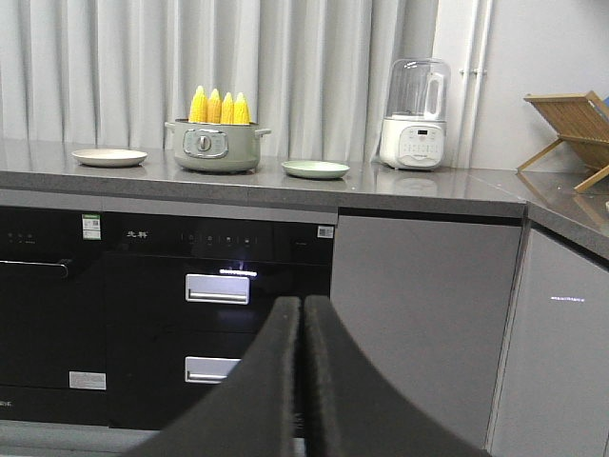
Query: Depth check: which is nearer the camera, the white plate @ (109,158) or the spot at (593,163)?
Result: white plate @ (109,158)
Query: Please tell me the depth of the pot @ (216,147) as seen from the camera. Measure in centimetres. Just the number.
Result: 124.4
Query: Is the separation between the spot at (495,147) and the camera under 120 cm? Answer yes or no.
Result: No.
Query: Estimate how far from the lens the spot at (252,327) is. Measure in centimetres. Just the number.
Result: 127.3
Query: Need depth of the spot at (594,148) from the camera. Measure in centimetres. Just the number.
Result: 151.6
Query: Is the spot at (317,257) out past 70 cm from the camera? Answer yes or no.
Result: Yes.
